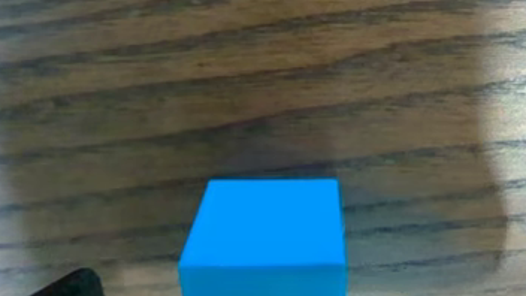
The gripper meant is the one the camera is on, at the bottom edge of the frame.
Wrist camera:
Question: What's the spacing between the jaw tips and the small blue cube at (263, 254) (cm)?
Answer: The separation between the fingertips and the small blue cube at (263, 254) measures 2.5 cm.

